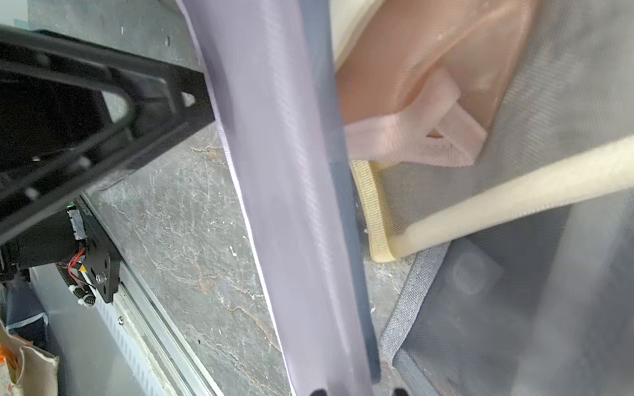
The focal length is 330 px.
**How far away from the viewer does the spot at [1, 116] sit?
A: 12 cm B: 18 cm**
A

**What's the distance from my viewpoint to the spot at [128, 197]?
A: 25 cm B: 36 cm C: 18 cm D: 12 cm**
B

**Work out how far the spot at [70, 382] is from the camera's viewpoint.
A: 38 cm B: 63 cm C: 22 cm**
B

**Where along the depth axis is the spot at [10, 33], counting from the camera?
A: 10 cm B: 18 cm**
A

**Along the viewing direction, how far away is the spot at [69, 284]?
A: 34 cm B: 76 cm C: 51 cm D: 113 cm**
C

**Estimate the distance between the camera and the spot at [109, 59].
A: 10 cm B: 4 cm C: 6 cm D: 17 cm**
A

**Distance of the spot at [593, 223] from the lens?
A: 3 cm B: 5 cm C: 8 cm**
C

